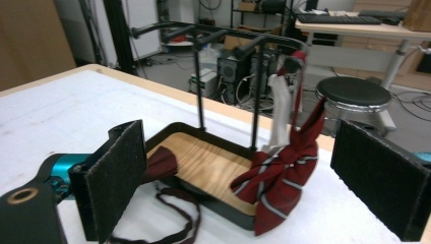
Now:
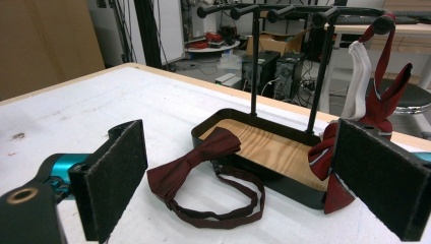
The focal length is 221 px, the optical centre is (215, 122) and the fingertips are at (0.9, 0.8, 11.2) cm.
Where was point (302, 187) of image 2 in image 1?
[234, 211]
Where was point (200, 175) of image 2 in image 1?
[142, 196]
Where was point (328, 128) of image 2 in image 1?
[256, 156]
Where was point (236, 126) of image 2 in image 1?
[186, 141]
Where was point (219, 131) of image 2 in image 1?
[161, 151]
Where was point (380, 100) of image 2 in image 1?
[298, 131]
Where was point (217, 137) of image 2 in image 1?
[157, 158]
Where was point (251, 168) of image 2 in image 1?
[191, 189]
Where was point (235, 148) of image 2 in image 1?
[173, 171]
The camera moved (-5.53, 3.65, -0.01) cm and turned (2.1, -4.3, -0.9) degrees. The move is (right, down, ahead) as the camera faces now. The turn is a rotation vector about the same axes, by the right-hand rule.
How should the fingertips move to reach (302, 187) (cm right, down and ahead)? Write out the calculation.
In image 1: (234, 211)
Lens distortion: small
Corrected for the turn = (234, 211) rotated by (-2.1, 4.3, 0.9) degrees = (250, 222)
Parallax in x = 250 − 302 = -52 px
Pixels from centre = 250 − 215 = 35 px
Depth = (focal length × move right − pixels from centre × move ahead) ÷ parallax = (221 × (-5.53) − 35 × (-0.01)) ÷ (-52) = (-1222.13 − (-0.35)) ÷ (-52) = -1221.78 ÷ (-52) = 23.5 cm
Right of the camera = (x − centre x) × depth ÷ focal length = (302 − 215) × 23.5 ÷ 221 = 9.3 cm
Down from the camera = (y − centre y) × depth ÷ focal length = (187 − 122) × 23.5 ÷ 221 = 6.9 cm
Offset = (right, down, depth) − fingertips = (9.3, 6.9, 23.5) − (0.9, 0.8, 11.2) = (8.4, 6.1, 12.3) cm
Between the fingers? no
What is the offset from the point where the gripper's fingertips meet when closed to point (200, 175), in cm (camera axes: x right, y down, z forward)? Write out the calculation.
In image 1: (142, 196)
Lens distortion: small
Corrected for the turn = (142, 196) rotated by (-2.1, 4.3, 0.9) degrees = (158, 202)
Parallax in x = 158 − 200 = -42 px
Pixels from centre = 158 − 215 = -57 px
Depth = (focal length × move right − pixels from centre × move ahead) ÷ parallax = (221 × (-5.53) − (-57) × (-0.01)) ÷ (-42) = (-1222.13 − 0.57) ÷ (-42) = -1222.7 ÷ (-42) = 29.1 cm
Right of the camera = (x − centre x) × depth ÷ focal length = (200 − 215) × 29.1 ÷ 221 = -2.0 cm
Down from the camera = (y − centre y) × depth ÷ focal length = (175 − 122) × 29.1 ÷ 221 = 7.0 cm
Offset = (right, down, depth) − fingertips = (-2.0, 7.0, 29.1) − (0.9, 0.8, 11.2) = (-2.9, 6.2, 17.9) cm
Between the fingers? no
